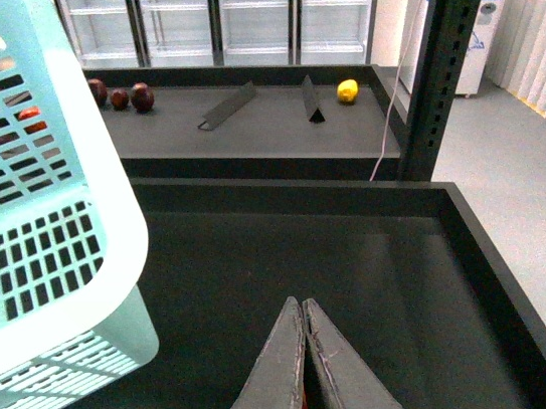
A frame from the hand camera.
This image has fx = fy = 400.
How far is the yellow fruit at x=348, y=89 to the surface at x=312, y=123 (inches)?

About 8.8 in

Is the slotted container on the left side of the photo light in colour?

Yes, it is a pale, whitish colour.

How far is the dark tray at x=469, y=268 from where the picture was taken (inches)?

About 26.6 in

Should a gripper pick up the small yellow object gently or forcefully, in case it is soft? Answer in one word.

Gently

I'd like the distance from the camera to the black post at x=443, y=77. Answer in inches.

About 27.9 in

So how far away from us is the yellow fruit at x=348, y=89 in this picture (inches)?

About 51.3 in

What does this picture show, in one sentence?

A gripper points over a dark, black-edged surface, with a pale slotted basket on the left and a grey area behind holding a few dark red round objects and a yellow one.

